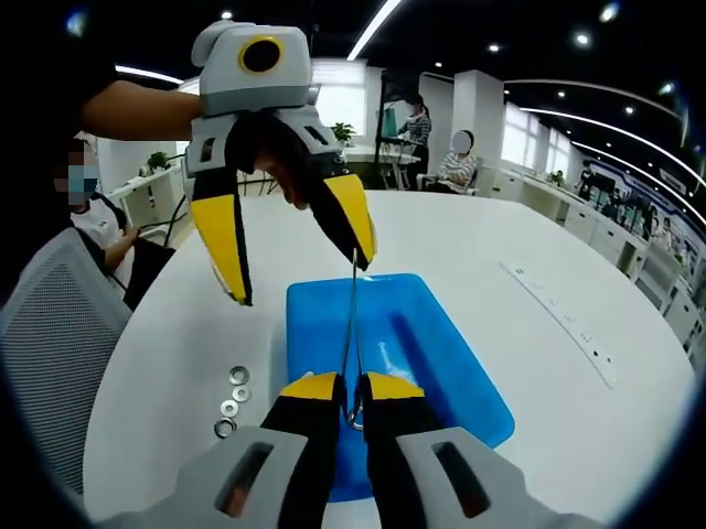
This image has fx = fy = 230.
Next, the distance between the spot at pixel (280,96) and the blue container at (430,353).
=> Around 23.0cm
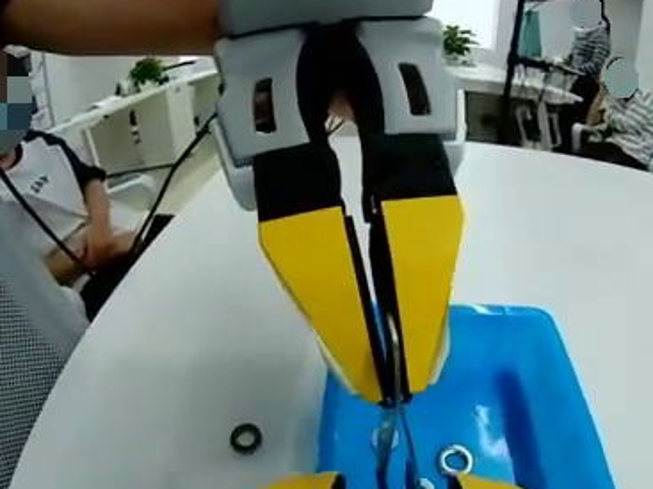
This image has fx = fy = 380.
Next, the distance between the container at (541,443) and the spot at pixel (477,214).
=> Around 29.1cm
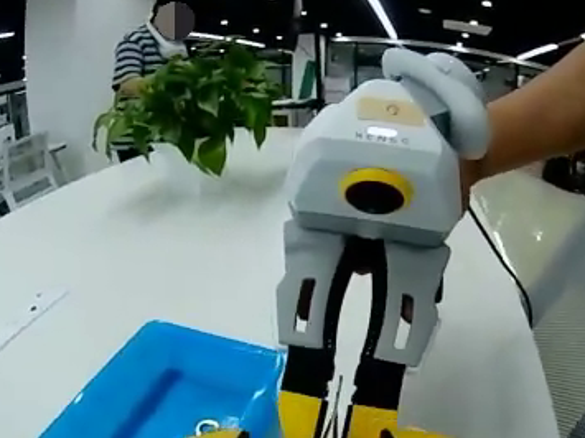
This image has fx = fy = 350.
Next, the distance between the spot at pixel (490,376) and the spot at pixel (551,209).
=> Around 396.0cm
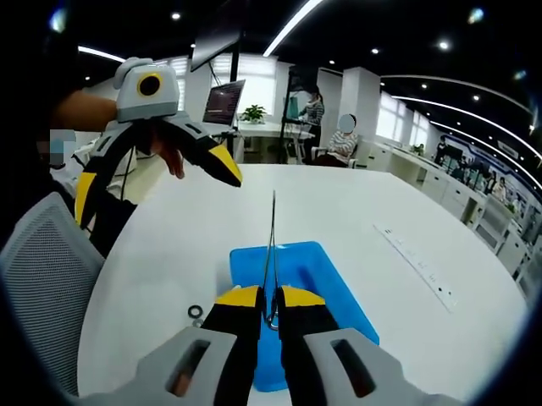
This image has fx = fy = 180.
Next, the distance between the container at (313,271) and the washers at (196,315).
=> Around 16.9cm
